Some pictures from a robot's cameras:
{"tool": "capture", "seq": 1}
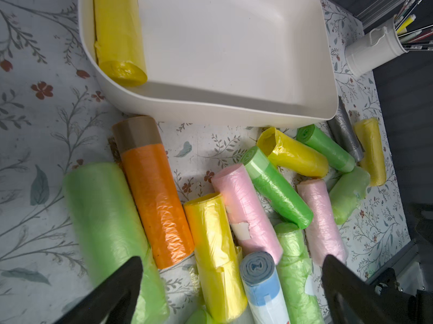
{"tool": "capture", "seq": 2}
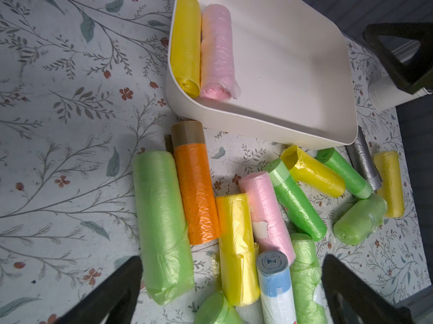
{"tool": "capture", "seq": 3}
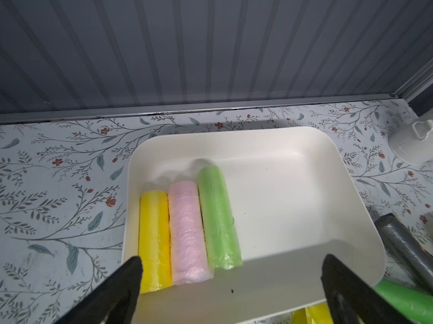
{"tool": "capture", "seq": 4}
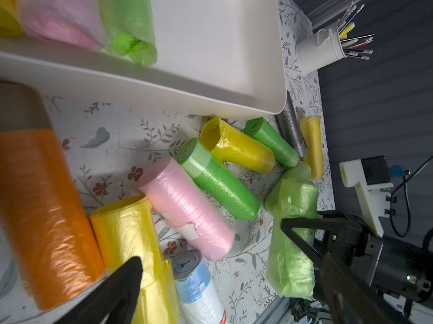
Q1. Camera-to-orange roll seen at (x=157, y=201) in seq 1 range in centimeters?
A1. The camera is 18.9 centimeters from the orange roll seen at (x=157, y=201) in seq 1.

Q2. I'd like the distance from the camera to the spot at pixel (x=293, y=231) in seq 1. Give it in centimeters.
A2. Close to 25.8 centimeters.

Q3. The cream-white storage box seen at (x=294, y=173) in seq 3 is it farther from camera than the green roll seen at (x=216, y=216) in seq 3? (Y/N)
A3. Y

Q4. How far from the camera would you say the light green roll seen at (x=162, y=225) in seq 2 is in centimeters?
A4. 20.1 centimeters from the camera.

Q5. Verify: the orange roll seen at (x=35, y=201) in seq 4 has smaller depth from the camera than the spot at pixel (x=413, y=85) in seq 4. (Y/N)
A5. Y

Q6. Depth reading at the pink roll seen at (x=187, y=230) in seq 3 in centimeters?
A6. 26.8 centimeters, roughly.

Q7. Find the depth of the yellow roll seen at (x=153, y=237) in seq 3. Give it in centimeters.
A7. It's about 26.4 centimeters away.

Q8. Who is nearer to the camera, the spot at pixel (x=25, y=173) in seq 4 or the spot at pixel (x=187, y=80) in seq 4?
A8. Pretty sure it's the spot at pixel (x=25, y=173) in seq 4.

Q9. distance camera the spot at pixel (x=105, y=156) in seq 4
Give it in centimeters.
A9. Looks like 19.7 centimeters.

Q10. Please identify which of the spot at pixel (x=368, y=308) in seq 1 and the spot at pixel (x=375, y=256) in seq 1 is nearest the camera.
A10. Closer: the spot at pixel (x=368, y=308) in seq 1

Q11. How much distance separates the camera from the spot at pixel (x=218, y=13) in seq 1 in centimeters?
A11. 30.3 centimeters or so.

